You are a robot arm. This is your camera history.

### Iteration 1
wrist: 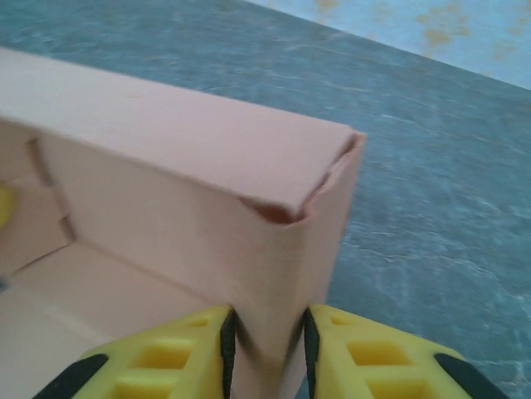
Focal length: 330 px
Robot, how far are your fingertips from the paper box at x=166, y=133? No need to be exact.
61 mm

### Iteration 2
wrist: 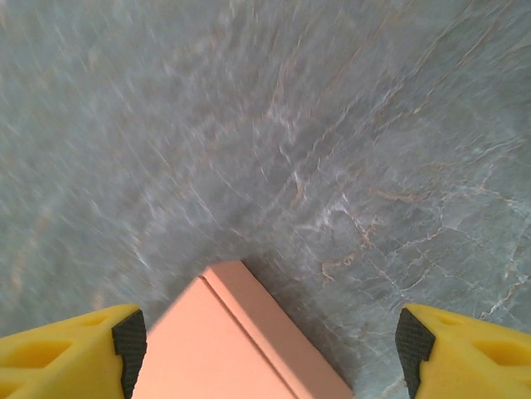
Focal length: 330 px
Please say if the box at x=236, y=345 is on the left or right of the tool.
Left
